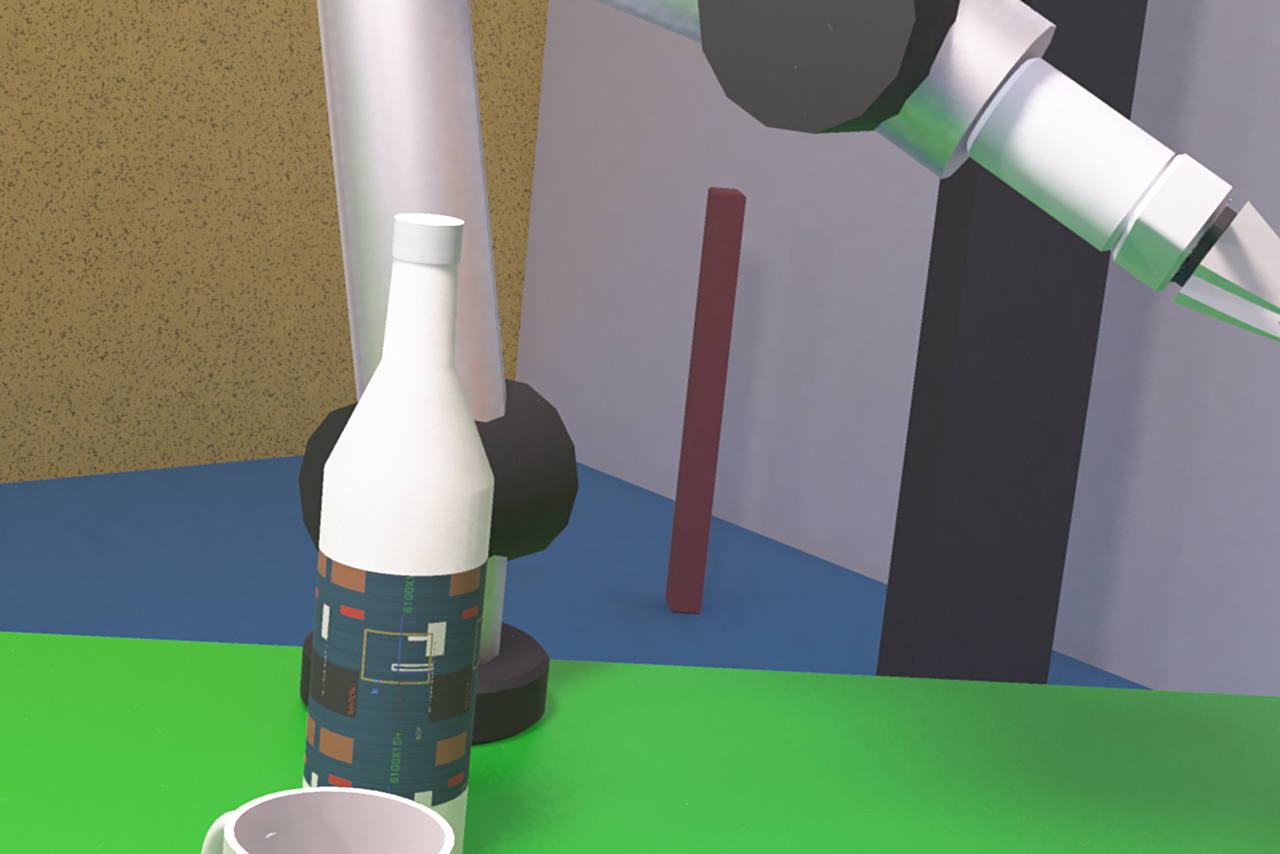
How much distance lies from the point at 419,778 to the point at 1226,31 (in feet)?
8.504

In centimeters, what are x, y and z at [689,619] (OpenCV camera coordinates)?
(8.0, 31.1, 358.3)

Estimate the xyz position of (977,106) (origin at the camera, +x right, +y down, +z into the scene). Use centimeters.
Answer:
(13.9, -13.2, 91.5)

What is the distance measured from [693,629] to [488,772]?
7.856ft

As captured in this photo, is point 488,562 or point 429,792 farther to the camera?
point 488,562

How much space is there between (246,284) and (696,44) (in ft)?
3.155

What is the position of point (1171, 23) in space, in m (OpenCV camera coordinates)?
(0.804, -0.610, 3.352)

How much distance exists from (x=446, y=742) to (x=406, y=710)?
28 mm

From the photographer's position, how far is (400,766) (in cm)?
98.7

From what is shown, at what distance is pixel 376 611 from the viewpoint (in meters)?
0.970

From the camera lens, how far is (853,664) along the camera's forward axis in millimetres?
3443

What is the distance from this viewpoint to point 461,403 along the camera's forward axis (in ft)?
3.214

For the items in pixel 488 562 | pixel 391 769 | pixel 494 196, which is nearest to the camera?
pixel 391 769

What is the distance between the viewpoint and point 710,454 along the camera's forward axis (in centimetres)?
354.7

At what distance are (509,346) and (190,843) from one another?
142.64 inches

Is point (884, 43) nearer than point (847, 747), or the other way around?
point (884, 43)

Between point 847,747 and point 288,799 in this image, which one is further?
point 847,747

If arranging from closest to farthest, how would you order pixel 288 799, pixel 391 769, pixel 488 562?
pixel 288 799
pixel 391 769
pixel 488 562

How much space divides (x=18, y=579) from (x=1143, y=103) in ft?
6.195

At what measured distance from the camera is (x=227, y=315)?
164.49 inches

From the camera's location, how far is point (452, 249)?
0.963 meters

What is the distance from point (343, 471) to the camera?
0.970 m

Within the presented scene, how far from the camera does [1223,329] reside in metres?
3.321
